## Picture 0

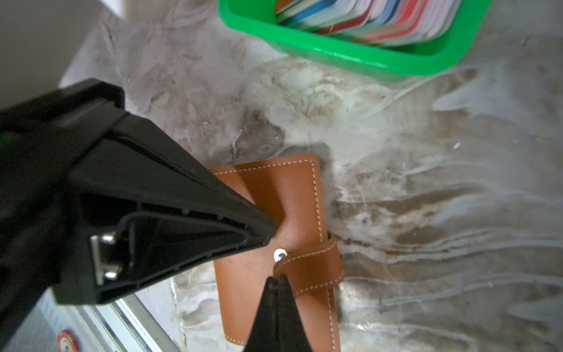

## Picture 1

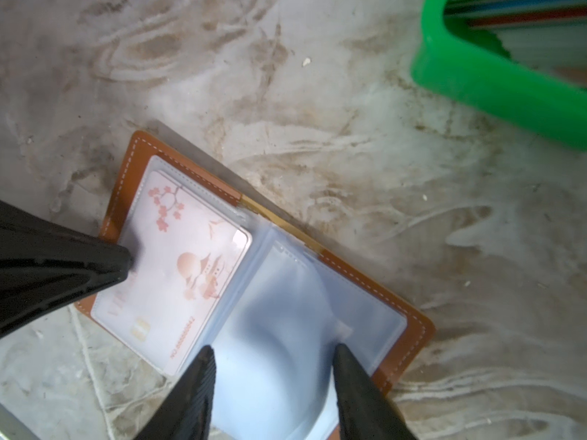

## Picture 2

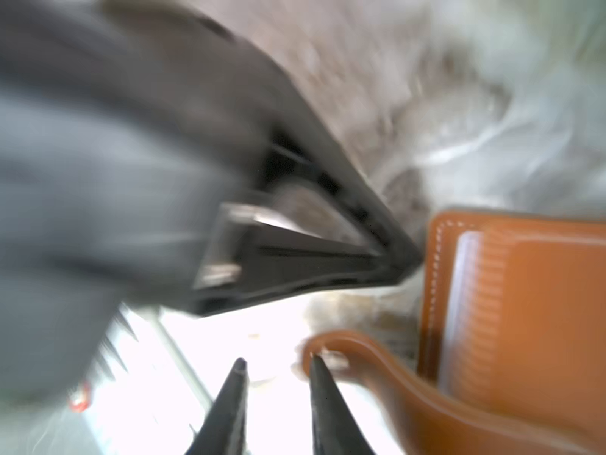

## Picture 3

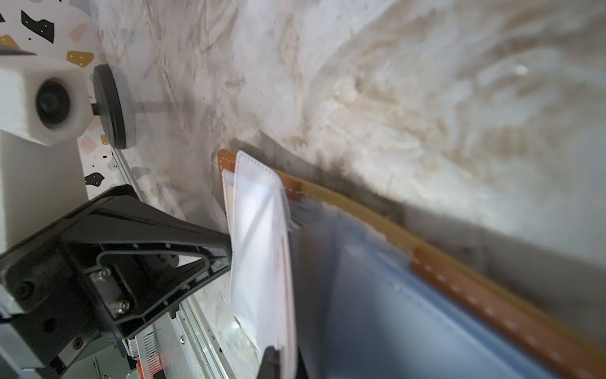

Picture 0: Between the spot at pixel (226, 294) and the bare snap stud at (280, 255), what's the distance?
~1.9in
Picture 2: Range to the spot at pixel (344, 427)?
~2.5in
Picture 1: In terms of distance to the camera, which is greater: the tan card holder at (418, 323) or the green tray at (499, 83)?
the tan card holder
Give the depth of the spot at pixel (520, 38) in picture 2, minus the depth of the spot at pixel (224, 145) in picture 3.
-2.0in
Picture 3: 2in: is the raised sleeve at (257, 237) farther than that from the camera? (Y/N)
Y
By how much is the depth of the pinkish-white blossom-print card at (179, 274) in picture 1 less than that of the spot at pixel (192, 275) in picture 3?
0.9in
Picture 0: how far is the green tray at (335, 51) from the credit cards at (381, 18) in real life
~0.7in
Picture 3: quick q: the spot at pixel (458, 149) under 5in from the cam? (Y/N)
Y
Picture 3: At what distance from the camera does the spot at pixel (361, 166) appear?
~3.0in
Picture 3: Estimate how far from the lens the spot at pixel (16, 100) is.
~3.9in
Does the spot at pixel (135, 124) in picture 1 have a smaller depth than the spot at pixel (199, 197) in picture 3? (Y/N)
Y
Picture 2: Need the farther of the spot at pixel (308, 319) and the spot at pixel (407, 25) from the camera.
the spot at pixel (308, 319)
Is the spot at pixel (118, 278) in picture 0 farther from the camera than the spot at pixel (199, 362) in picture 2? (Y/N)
N
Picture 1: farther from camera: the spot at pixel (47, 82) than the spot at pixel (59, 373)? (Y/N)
N
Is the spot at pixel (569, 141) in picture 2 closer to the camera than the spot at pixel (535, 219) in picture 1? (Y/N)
Y
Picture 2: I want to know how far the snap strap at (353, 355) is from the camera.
~4.0in
